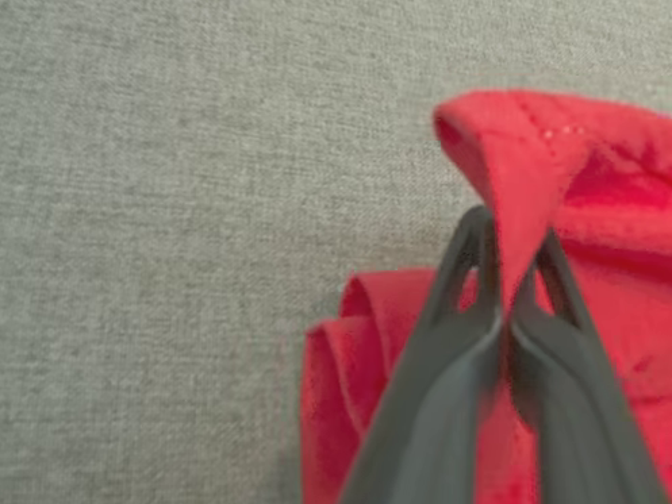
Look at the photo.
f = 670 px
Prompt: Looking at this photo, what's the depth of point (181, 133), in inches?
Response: 5.8 inches

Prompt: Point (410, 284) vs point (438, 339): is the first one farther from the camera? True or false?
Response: true

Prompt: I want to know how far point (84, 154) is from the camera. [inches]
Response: 5.5 inches

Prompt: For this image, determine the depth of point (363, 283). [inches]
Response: 5.3 inches

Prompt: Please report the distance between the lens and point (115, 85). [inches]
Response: 5.9 inches

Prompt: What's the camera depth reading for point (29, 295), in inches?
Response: 5.1 inches

